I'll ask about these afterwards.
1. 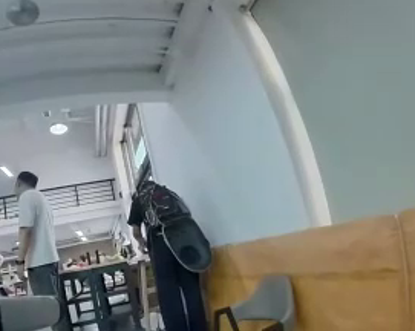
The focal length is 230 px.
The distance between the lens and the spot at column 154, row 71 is 2.54 m.
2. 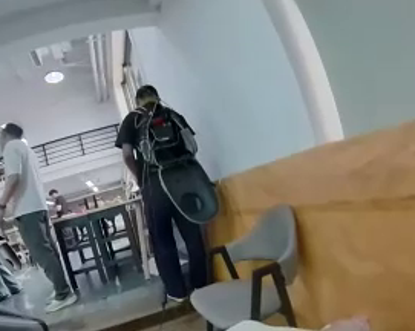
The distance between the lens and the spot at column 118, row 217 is 2.56 m.
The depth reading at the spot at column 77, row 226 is 2.12 m.
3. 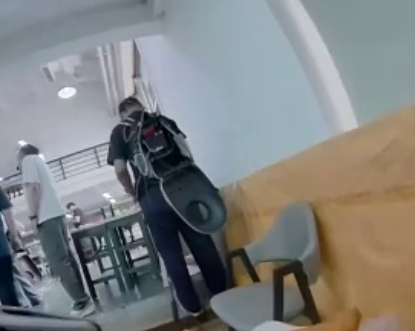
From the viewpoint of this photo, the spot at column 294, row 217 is 1.08 m away.
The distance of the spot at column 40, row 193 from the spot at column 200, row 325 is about 1.71 m.
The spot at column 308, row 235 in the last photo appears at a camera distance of 0.90 m.
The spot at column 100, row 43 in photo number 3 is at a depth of 2.07 m.
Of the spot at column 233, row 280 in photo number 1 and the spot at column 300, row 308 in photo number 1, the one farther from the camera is the spot at column 233, row 280 in photo number 1.
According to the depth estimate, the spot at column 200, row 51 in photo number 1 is 2.02 m from the camera.
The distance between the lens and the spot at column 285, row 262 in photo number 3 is 1.13 m.
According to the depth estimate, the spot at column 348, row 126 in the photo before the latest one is 0.97 m from the camera.
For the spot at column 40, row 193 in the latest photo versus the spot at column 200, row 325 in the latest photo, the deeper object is the spot at column 40, row 193 in the latest photo.
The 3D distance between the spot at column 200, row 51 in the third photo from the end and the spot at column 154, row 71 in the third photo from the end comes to 0.73 m.
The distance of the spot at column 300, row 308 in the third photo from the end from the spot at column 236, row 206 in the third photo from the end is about 0.82 m.
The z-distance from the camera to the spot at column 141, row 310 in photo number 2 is 1.38 m.
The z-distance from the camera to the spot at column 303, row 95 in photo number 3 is 1.00 m.
